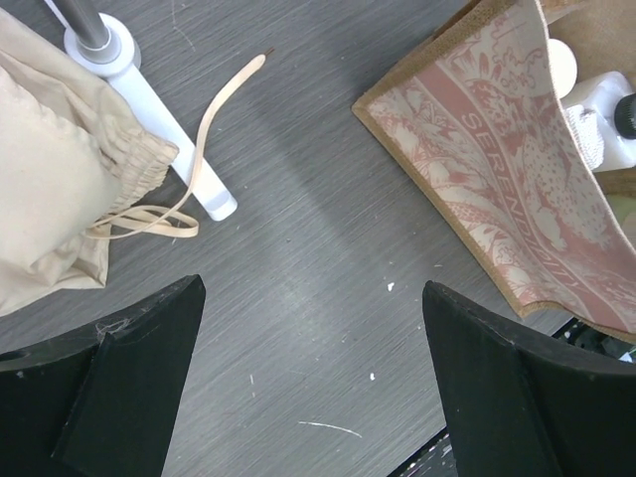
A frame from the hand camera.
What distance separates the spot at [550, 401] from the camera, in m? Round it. About 0.07 m from the camera.
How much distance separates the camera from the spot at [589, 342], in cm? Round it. 51 cm, roughly.
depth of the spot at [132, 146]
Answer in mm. Approximately 318 mm.
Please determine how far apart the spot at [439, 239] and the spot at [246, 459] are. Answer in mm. That's roughly 329 mm.
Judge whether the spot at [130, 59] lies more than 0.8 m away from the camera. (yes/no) No
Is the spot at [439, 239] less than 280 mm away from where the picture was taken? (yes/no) No
